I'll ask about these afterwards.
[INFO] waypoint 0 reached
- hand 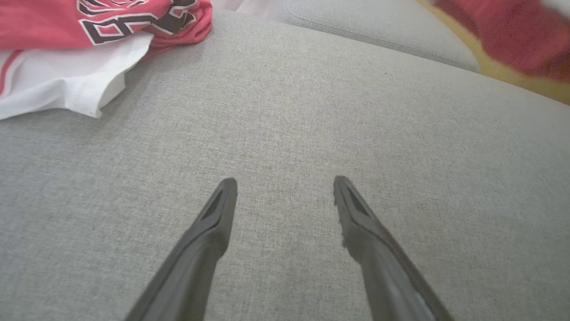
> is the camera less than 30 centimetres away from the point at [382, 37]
No.
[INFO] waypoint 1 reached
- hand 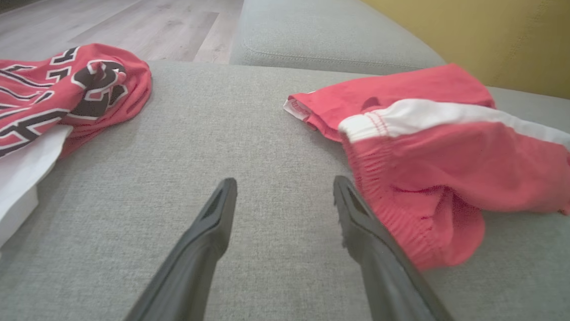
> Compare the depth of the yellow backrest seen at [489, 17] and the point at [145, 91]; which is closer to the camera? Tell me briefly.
The nearer one is the point at [145, 91].
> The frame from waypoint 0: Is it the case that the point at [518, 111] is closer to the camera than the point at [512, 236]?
No.
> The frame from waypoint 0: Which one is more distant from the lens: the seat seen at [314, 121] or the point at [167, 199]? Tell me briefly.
It's the seat seen at [314, 121].
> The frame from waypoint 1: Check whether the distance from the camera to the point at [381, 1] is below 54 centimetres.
No.
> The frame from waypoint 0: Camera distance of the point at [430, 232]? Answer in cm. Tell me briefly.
That's 17 centimetres.
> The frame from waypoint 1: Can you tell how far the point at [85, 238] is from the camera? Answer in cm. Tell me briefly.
Roughly 15 centimetres.
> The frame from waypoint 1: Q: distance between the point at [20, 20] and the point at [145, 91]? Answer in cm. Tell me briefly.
It's about 221 centimetres.
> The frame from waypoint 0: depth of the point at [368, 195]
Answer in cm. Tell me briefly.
The point at [368, 195] sits about 18 centimetres away.
